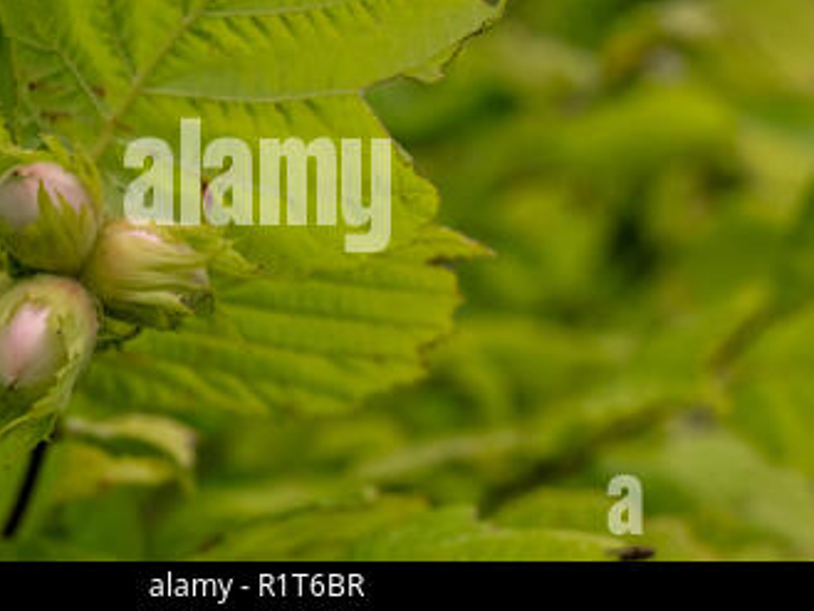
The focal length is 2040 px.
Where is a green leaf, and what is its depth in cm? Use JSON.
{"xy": [295, 295], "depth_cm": 36.8}
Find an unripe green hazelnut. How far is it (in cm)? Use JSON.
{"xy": [147, 268], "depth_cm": 30.3}
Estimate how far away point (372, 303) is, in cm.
37.6
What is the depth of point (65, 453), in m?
0.429
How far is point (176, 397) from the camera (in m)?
0.375
